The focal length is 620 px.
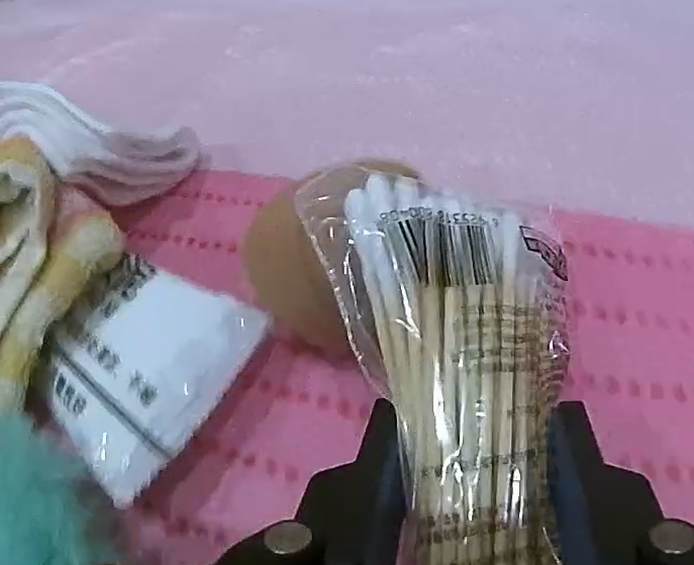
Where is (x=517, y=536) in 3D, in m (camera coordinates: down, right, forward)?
(0.042, 0.026, 0.094)

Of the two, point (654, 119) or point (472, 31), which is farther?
point (472, 31)

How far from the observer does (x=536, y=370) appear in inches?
4.25

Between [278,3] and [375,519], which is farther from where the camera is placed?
[278,3]

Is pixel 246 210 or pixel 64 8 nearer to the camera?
pixel 246 210

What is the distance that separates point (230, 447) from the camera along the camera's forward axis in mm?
147

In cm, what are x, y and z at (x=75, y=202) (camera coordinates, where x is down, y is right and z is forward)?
(-2.1, -7.7, 16.2)

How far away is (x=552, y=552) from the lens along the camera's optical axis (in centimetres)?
9.3

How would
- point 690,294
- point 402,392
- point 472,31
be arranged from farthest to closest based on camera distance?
point 472,31 > point 690,294 > point 402,392

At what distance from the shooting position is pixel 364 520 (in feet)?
0.28

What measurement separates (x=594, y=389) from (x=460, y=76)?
5.45 inches

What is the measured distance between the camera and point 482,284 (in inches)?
4.53

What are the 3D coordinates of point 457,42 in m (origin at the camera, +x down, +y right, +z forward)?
(-0.099, 0.043, 0.241)

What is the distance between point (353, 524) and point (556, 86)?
178 mm

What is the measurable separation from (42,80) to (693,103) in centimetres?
33.5

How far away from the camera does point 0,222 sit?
0.15m

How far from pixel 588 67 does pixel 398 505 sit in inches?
7.27

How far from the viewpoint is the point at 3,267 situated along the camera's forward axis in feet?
0.48

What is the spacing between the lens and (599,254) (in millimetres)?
158

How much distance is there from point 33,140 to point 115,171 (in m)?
0.03

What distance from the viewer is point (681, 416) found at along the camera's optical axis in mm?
123

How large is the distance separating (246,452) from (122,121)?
0.585 ft

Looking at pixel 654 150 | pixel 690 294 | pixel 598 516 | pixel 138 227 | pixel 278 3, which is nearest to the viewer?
pixel 598 516
